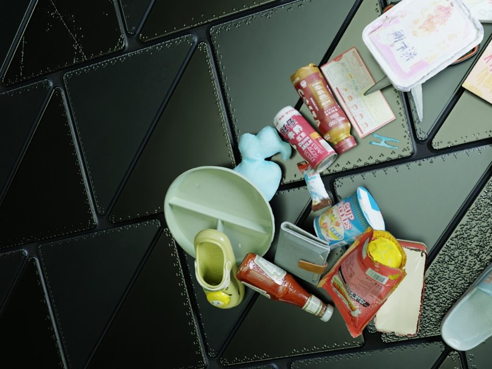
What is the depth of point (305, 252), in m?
0.901
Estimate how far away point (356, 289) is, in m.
0.845
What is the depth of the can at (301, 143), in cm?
91.5
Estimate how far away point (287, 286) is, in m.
0.918
